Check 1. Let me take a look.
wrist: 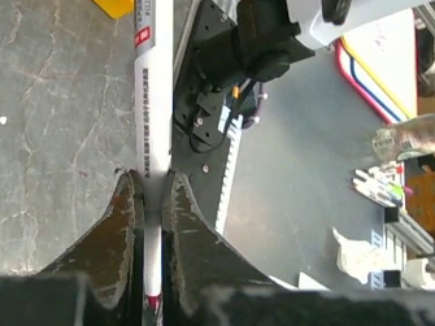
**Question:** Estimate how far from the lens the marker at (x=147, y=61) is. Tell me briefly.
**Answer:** Maybe 13.2 centimeters.

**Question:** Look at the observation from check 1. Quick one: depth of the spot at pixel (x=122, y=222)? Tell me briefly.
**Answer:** It's about 10.6 centimeters away.

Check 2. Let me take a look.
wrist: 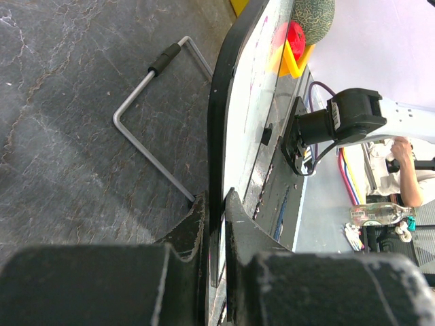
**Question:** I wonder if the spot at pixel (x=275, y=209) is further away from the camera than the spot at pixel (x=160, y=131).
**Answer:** Yes.

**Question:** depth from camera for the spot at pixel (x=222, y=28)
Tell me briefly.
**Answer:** 37.4 centimeters or so.

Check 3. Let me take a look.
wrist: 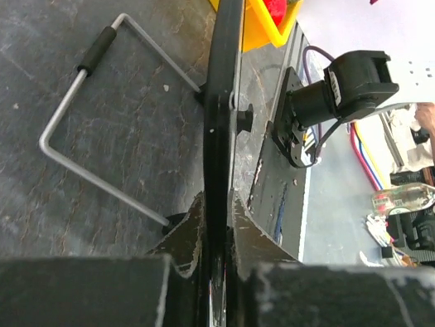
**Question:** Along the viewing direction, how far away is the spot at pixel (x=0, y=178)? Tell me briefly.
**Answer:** That's 17.2 centimeters.

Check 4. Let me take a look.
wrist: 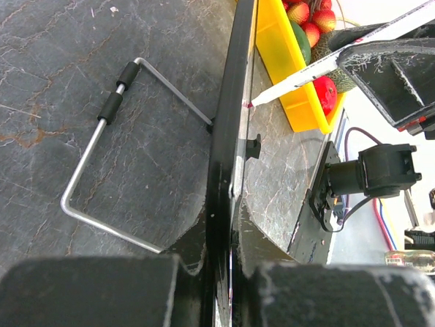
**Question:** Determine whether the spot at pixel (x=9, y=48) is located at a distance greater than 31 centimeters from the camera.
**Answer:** No.

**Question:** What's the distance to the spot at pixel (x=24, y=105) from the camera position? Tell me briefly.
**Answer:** Depth: 18.6 centimeters.

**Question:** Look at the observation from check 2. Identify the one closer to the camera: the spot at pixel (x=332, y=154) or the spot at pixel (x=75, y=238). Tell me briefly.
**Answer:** The spot at pixel (x=75, y=238).

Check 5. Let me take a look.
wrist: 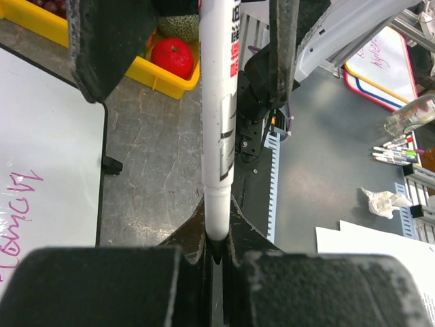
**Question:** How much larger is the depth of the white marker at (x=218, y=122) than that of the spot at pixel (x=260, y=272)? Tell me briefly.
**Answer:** About 4.0 centimeters further away.

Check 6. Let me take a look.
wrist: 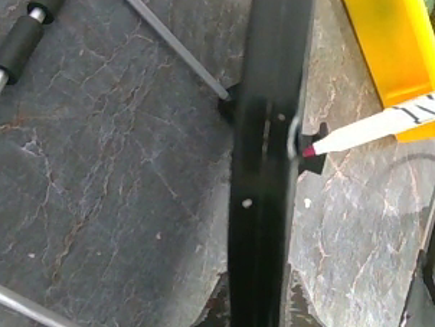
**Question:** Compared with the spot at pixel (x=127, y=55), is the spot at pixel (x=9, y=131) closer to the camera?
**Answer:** Yes.

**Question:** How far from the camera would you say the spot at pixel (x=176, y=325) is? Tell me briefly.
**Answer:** 24.7 centimeters, roughly.

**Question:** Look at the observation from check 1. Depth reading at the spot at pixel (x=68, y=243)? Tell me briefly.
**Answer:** About 43.6 centimeters.

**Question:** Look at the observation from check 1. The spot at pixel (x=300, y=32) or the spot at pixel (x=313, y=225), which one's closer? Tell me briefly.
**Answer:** The spot at pixel (x=300, y=32), by the look of it.

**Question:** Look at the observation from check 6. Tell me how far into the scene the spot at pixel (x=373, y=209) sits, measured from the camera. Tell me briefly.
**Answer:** Roughly 43.8 centimeters from the viewpoint.

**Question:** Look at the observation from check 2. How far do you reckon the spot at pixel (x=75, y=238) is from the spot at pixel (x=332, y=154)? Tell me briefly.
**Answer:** Around 76.4 centimeters.

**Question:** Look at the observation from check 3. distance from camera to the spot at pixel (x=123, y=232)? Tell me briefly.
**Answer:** I'd estimate 22.3 centimeters.

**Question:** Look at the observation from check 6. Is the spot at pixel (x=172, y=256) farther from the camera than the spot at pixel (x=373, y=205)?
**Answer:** No.

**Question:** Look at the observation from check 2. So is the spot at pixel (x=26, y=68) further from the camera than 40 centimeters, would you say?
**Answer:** No.

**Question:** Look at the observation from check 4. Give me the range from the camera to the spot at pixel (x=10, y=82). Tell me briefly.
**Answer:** I'd say 18.2 centimeters.

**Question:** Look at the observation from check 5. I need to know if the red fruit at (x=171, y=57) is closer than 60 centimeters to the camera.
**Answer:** Yes.

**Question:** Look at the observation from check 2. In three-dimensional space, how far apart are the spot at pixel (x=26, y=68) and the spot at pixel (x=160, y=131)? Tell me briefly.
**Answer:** About 10.5 centimeters, straight-line.

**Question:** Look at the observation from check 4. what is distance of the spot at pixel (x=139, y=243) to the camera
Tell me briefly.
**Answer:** 22.8 centimeters.

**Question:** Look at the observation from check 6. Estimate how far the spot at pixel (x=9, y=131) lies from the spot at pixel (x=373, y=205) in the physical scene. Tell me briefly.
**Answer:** They're about 30.8 centimeters apart.

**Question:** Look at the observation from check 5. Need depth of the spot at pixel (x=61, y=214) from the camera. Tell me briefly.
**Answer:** 30.0 centimeters.

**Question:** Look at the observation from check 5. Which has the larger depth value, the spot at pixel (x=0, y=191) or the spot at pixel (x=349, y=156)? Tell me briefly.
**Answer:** The spot at pixel (x=349, y=156), by depth.

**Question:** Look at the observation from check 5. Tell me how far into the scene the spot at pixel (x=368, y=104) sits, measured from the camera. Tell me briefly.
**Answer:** Around 76.0 centimeters.

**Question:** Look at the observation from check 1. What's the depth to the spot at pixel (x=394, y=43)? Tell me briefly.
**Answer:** It's roughly 112.0 centimeters from the lens.

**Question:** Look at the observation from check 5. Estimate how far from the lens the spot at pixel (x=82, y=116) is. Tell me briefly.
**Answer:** 36.4 centimeters.

